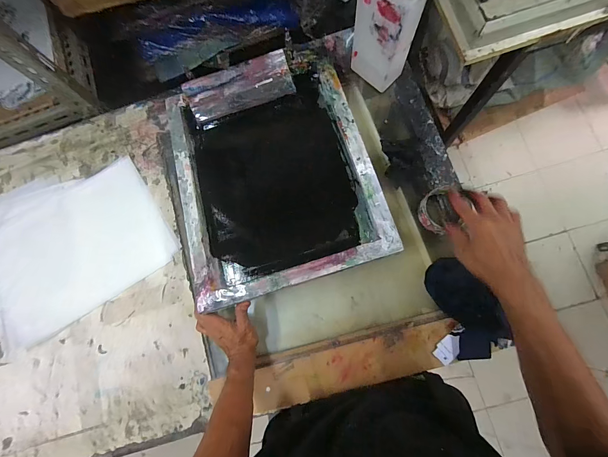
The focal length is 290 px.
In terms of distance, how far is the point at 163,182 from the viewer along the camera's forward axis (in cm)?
62.2

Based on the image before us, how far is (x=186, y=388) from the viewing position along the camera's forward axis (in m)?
0.547

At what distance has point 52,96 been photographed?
0.611 metres

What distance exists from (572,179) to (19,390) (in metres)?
1.923

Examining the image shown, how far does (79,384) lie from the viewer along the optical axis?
567 millimetres

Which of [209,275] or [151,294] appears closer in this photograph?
[209,275]

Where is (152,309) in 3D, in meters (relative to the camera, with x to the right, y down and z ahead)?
(-0.308, 0.165, 0.580)

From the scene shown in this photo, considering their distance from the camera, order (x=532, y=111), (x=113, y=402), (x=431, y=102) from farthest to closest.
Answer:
(x=532, y=111) > (x=431, y=102) > (x=113, y=402)

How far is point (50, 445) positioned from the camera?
54.8 cm

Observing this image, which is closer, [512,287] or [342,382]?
[512,287]

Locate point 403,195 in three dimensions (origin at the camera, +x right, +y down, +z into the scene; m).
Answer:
(0.204, -0.069, 0.586)

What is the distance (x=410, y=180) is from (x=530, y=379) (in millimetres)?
367

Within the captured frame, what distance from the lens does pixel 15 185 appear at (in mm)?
645

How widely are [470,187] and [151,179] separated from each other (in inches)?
52.47

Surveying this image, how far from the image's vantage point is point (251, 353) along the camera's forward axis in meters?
0.491

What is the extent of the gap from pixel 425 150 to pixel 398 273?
10.10 inches

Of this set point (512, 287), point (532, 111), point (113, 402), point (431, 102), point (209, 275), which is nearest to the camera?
point (512, 287)

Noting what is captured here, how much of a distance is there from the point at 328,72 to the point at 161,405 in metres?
0.724

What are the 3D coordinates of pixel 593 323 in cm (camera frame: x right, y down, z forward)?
(121.2, 39.8, 119.6)

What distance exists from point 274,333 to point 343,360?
145mm

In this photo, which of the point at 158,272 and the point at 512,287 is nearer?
the point at 512,287

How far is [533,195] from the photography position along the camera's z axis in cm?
127.9

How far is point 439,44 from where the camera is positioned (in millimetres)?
1065
